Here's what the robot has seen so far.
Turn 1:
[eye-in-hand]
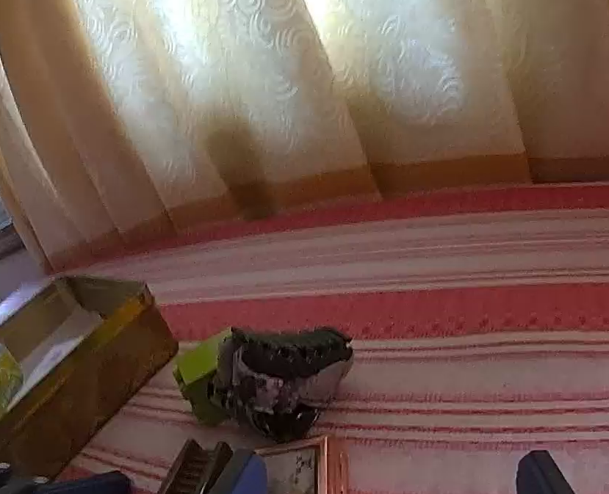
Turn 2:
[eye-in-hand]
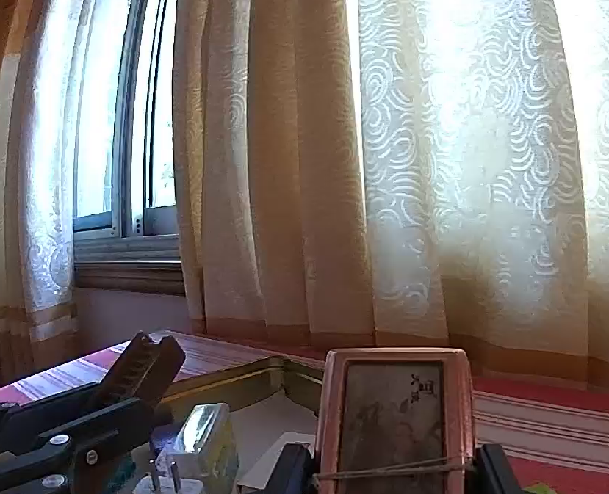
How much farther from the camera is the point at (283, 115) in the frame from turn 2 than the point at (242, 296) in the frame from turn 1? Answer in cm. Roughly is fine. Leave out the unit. 21
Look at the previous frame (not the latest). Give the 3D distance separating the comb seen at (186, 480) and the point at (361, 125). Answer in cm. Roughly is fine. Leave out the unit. 36
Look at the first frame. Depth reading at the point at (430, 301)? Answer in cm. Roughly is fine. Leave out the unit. 27
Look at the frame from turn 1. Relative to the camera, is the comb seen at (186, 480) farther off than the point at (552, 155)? no
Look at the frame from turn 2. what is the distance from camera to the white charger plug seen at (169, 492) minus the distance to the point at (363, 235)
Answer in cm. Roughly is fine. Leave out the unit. -33
